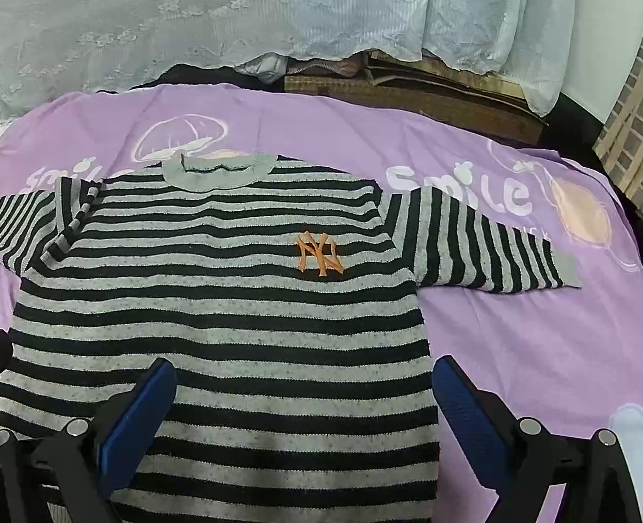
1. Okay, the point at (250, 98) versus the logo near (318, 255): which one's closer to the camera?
the logo near (318, 255)
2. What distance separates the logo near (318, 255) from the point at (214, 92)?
17.4 inches
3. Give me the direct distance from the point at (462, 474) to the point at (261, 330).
8.1 inches
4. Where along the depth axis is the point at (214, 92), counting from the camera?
21.1 inches
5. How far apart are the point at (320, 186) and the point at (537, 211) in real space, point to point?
13.7 inches
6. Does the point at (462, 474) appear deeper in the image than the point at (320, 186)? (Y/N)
N
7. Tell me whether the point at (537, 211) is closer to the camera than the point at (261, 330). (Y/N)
N
